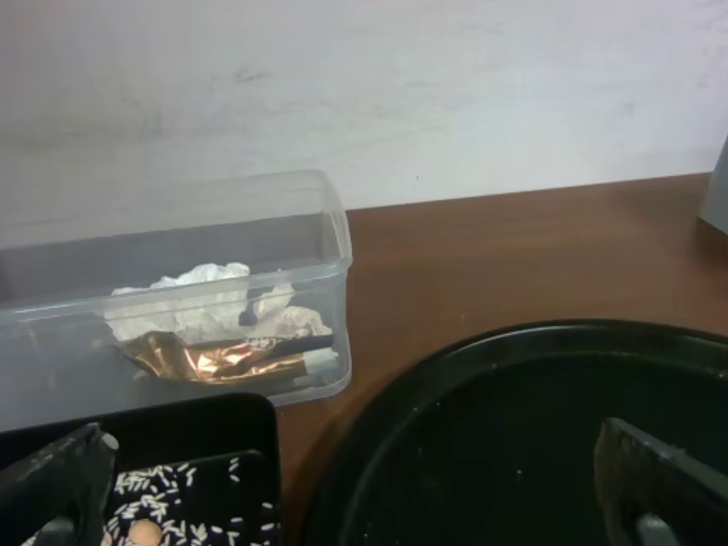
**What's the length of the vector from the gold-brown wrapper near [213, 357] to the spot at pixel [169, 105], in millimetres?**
About 347 mm.

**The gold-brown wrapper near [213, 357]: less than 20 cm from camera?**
No.

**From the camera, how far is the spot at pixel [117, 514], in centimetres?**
About 26.6 cm.

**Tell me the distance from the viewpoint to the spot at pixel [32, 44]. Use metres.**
About 0.494 m.

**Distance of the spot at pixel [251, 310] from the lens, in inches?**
About 11.8 in.

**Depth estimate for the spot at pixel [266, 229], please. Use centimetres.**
About 47.5 cm.

